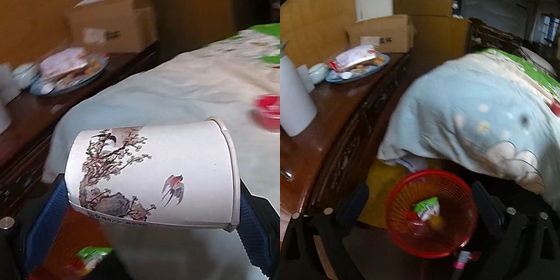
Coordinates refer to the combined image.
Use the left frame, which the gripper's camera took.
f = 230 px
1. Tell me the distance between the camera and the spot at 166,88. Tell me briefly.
40.9 centimeters or so.
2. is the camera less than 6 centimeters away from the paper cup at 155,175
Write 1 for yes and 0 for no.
0
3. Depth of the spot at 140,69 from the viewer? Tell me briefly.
101.3 centimeters, roughly.
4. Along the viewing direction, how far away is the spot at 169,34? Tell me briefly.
About 107.1 centimeters from the camera.
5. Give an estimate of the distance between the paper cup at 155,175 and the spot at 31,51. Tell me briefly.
Close to 111.8 centimeters.
